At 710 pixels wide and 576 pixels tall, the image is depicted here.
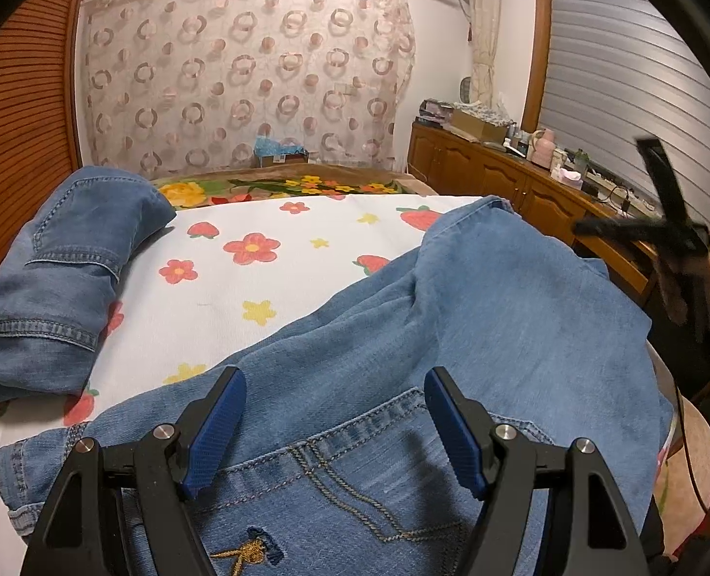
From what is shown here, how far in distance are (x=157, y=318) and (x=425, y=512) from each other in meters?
0.20

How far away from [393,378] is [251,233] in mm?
213

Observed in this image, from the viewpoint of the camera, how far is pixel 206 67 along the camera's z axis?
1271 millimetres

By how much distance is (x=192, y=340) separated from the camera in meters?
0.17

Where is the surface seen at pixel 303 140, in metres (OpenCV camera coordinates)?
(-0.323, -0.971, 1.791)

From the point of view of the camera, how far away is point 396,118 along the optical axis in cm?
190.2

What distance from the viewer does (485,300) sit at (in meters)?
0.22

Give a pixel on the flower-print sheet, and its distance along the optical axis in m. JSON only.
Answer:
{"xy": [245, 272], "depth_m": 0.238}

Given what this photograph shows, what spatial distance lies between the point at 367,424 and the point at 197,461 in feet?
0.28

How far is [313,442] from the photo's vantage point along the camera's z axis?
4.68 inches

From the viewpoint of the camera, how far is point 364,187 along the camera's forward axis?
122.6 cm

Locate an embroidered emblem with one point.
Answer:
(248, 556)

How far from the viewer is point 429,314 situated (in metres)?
0.19

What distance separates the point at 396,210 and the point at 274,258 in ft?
0.61

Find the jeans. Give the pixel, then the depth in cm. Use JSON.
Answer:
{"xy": [391, 481], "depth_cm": 11.0}

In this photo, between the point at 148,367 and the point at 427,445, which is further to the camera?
the point at 148,367

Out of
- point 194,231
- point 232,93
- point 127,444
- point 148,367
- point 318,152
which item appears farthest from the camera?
point 318,152

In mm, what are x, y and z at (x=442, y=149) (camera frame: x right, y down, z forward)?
(589, -910, 1782)

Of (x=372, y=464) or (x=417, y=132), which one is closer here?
(x=372, y=464)

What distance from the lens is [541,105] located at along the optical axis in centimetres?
139.6
